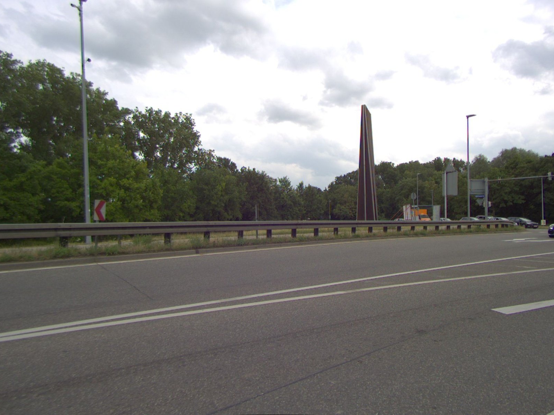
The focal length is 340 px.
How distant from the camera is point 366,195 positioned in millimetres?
35837

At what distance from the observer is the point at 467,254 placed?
10.8 m

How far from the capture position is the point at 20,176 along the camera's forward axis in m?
36.0

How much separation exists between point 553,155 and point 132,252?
78301mm

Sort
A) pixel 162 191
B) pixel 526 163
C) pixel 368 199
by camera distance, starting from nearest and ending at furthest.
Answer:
1. pixel 368 199
2. pixel 162 191
3. pixel 526 163

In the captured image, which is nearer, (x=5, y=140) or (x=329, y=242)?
(x=329, y=242)

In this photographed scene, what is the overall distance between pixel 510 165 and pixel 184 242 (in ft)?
288

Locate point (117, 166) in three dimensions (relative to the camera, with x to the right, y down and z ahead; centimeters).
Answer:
(-2154, -526, 4608)

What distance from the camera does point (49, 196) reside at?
4556cm

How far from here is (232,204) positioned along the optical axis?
71.3 metres

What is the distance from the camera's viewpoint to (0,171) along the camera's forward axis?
1490 inches

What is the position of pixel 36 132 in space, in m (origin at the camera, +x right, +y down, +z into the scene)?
(-45.04, -13.42, 63.88)

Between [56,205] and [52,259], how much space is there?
51075 millimetres

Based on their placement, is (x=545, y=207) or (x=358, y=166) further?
(x=545, y=207)

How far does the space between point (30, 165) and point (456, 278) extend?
4422 centimetres

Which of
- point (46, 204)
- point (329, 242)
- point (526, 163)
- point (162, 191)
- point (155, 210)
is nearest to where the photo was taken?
point (329, 242)

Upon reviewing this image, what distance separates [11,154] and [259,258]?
1569 inches

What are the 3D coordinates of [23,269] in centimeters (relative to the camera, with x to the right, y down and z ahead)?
(-484, 113, 648)

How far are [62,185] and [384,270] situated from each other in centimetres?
4680

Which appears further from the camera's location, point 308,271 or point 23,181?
point 23,181

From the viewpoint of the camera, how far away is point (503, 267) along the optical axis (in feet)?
28.5

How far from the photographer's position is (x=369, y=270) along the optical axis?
756 centimetres

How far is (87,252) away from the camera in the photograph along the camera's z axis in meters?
7.90
